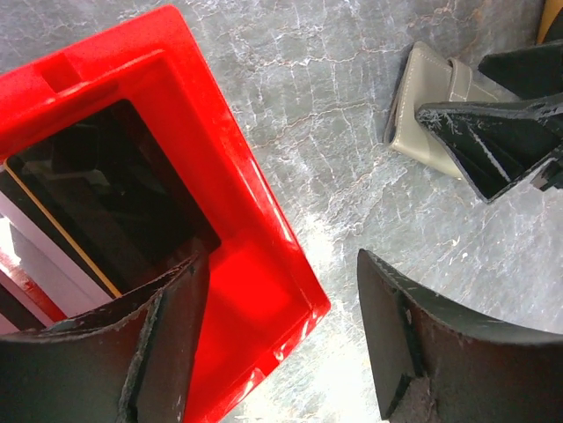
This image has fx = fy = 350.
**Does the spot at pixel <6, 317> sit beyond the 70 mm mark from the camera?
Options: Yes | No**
Yes

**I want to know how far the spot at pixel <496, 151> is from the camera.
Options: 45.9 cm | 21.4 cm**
21.4 cm

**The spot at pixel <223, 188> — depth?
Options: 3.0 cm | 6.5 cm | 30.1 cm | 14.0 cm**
14.0 cm

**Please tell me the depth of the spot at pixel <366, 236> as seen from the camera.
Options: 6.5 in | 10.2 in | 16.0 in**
10.2 in

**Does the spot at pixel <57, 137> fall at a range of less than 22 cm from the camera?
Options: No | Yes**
Yes

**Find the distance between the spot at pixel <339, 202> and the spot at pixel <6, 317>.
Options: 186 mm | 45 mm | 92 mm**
186 mm

